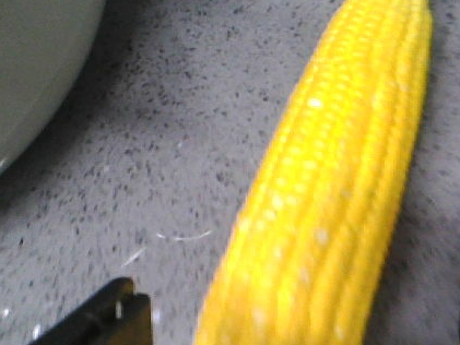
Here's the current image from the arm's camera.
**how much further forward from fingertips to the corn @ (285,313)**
That'd be 0.030 m.

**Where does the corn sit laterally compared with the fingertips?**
That's 0.005 m left.

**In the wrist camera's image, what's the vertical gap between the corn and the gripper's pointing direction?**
0.022 m down in the tool frame.

